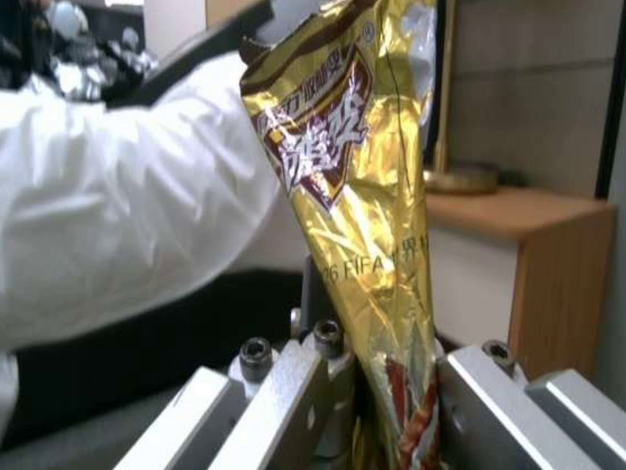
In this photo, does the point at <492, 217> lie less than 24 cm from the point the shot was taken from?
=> no
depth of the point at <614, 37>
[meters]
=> ~0.597 m
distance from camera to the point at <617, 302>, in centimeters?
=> ~63.1 cm
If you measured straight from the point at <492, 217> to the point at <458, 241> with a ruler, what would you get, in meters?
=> ~0.056 m
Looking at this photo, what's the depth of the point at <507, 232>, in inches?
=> ~17.7 in
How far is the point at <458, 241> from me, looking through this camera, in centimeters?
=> ~52.3 cm
